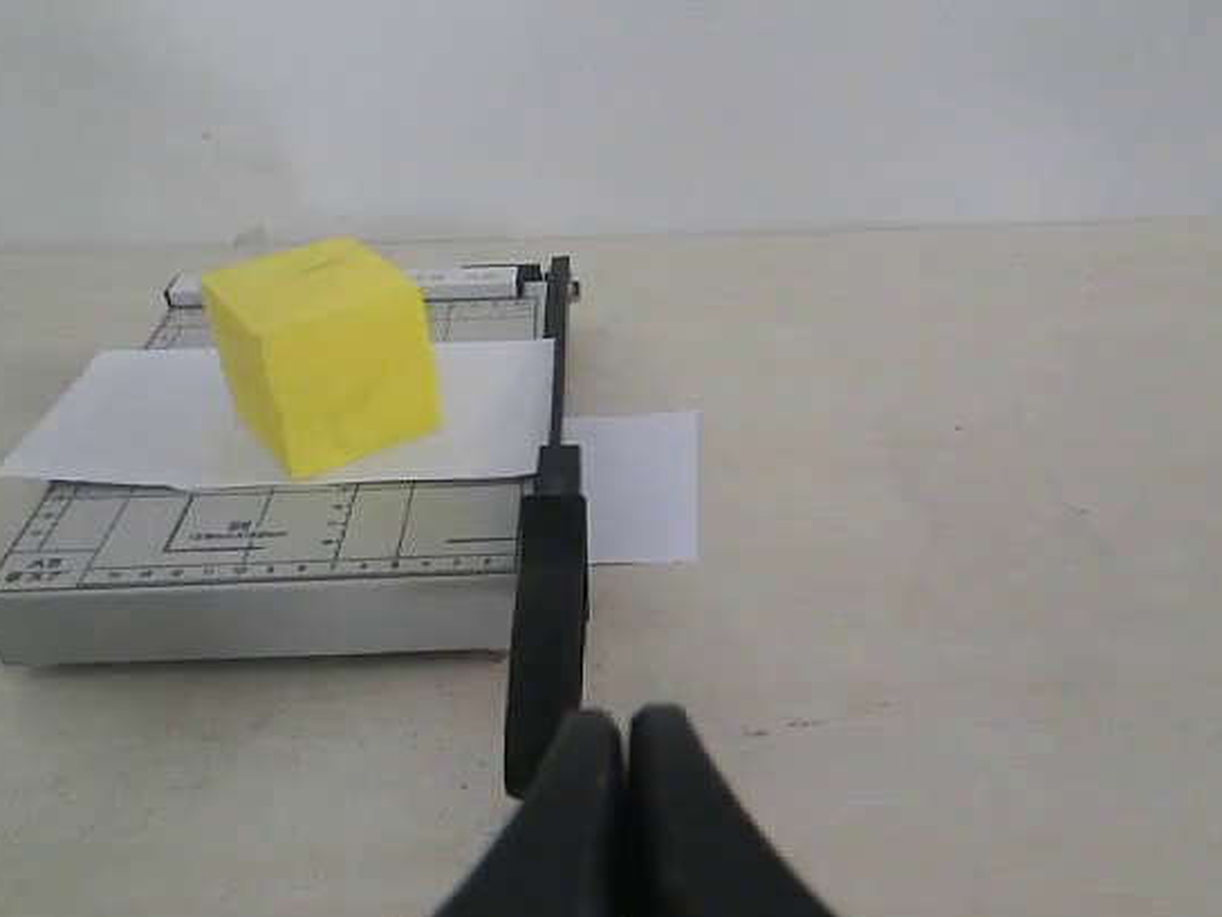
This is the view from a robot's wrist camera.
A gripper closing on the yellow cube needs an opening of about 7.8 centimetres.
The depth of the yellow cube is 37.9 centimetres.
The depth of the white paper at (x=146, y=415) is 44.0 centimetres.
